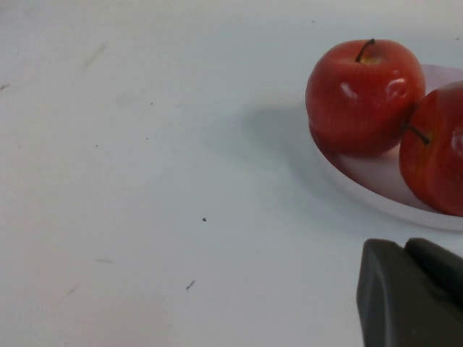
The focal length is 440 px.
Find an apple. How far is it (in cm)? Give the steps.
Position in the image: (365, 90)
Opposite edges: (365, 40), (365, 155)
Apparent span = 155 - 40 = 115 px
Physical span: about 7.8 cm
Depth = focal length * physical span / apparent span = 440 * 7.8 / 115 = 29.8 cm
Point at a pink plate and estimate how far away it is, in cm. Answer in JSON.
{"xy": [373, 181], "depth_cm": 30.8}
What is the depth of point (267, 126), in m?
0.371
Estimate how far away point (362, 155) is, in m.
0.310
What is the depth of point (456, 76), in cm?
38.1
